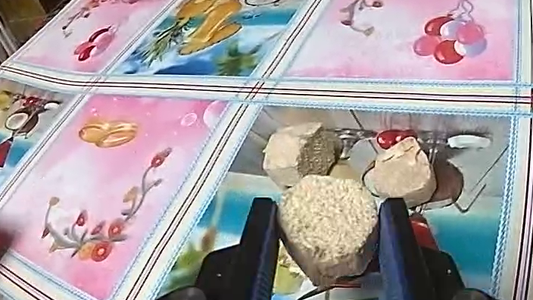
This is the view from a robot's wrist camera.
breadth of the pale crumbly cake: 26 millimeters
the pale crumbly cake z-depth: 117 millimeters
